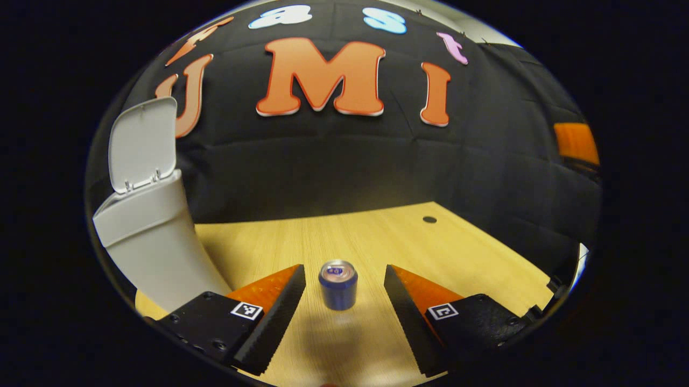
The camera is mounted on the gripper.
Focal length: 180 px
I want to know how far the point at <206, 225> is from the camera. Tell me briefly.
Close to 537 mm.
Estimate depth: the tabletop at <430, 252>. Tell me briefly.
Somewhere near 426 mm.
When you look at this photo, can you tell me which of the two, the point at <438, 310> or the point at <447, 212>, is positioned farther away from the camera that took it? Answer in a sentence.
The point at <447, 212> is the more distant one.
